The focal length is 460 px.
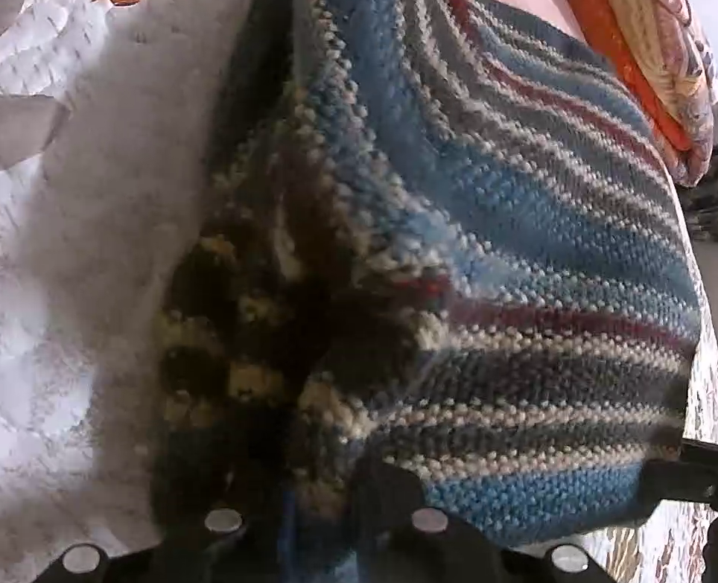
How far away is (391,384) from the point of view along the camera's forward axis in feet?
0.309

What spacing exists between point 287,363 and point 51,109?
0.099m

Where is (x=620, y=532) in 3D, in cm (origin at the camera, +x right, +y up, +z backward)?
(20.8, -18.0, -27.5)

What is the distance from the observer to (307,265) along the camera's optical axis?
10.3cm

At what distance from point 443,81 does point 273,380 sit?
105mm

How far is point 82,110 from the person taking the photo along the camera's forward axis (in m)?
0.108

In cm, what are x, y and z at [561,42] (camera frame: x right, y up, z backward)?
(11.6, 14.1, -21.3)

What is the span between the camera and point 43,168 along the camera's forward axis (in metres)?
0.097

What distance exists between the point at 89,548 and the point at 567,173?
17.7 centimetres

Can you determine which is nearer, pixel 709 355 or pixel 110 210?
pixel 110 210

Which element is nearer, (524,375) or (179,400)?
(179,400)

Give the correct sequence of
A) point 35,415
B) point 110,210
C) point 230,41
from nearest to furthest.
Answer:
point 35,415 < point 110,210 < point 230,41

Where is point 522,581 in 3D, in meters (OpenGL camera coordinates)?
(0.031, -0.052, -0.068)

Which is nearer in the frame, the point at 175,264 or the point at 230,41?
the point at 175,264

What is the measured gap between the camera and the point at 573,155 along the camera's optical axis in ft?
0.516

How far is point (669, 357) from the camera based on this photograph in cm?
15.8

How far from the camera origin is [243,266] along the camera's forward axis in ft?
0.369

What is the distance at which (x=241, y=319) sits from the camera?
0.353 ft

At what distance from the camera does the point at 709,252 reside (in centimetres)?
214.5

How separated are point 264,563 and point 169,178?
0.105 meters

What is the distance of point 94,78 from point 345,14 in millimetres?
79

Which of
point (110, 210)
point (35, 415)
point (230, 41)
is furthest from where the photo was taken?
point (230, 41)
